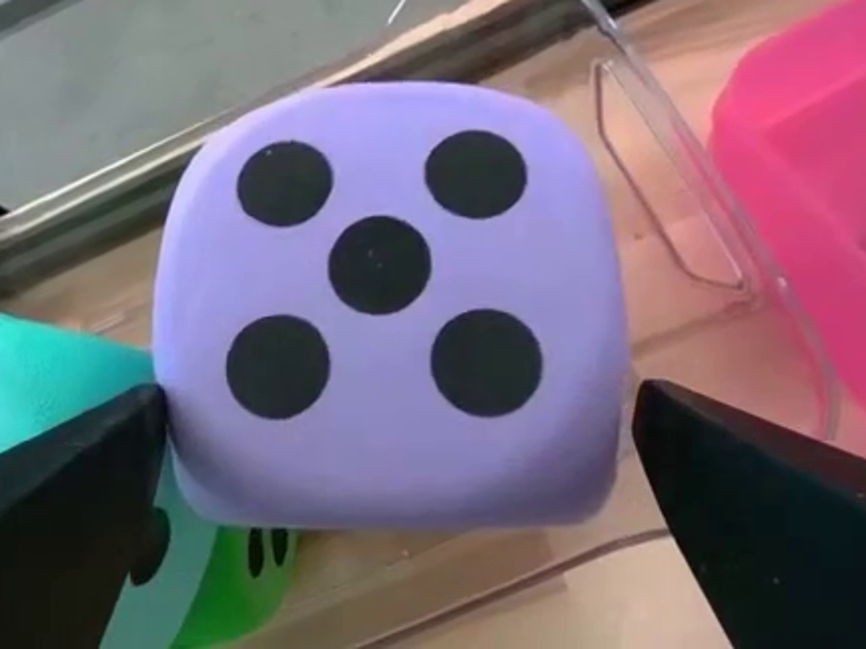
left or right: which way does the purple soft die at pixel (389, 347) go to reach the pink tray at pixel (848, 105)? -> right
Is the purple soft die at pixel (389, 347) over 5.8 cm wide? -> yes
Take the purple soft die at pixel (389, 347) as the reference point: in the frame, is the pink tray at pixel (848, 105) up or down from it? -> up
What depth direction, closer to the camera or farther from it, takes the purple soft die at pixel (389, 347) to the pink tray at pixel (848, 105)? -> farther
